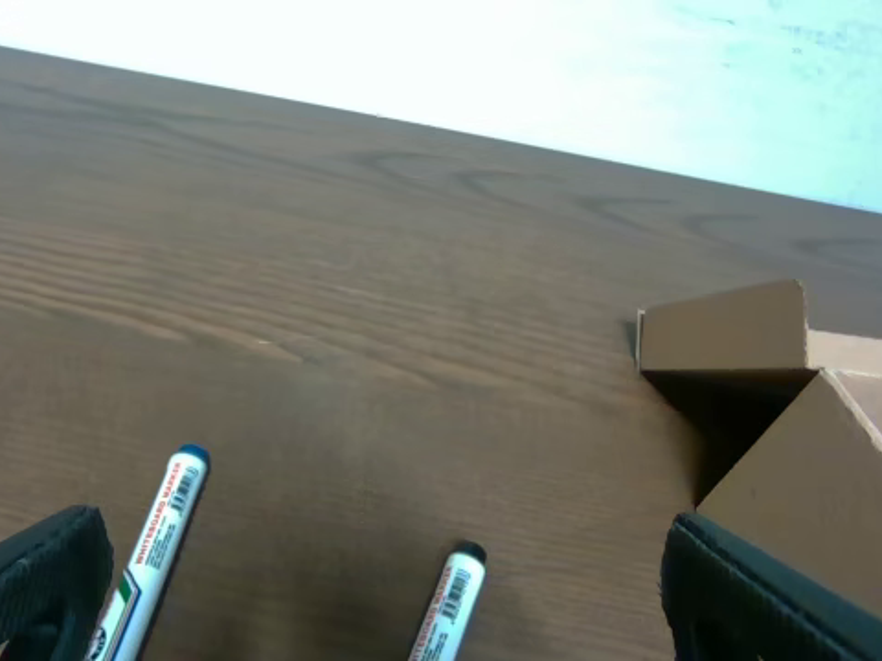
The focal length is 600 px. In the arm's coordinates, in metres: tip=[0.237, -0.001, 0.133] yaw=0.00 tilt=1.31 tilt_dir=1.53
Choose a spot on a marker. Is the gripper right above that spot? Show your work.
Marker: pixel (125, 623)
Spot straight below the gripper: below the picture
Gap right in the picture: about -0.067 m
Gap up in the picture: about 0.037 m
Picture right, in the arm's axes = (cos(yaw), sin(yaw)) = (cos(0.00), sin(0.00)) = (1.000, 0.000)
Picture up, in the arm's axes = (-sin(yaw), cos(yaw)) = (0.000, 1.000)
Move = gap right * picture right + gap up * picture up = -0.067 * (1.000, 0.000) + 0.037 * (0.000, 1.000) = (-0.067, 0.037) m
Target = tip + move = (0.237, -0.001) + (-0.067, 0.037) = (0.170, 0.036) m
Distance to move = sqrt((-0.067)^2 + 0.037^2) = 0.077 m
Lined up (within 0.02 m)? 0.077 >= 0.02, so no
